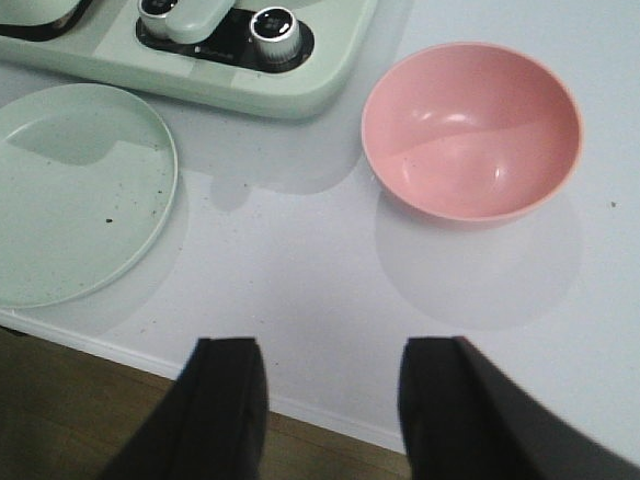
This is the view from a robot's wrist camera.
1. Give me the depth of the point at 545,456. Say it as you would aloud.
Eight centimetres.
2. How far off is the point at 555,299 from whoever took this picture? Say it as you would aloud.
Thirty-four centimetres.
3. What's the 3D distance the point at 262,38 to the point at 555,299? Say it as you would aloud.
Twenty-six centimetres.
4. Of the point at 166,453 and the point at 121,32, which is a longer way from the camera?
The point at 121,32.
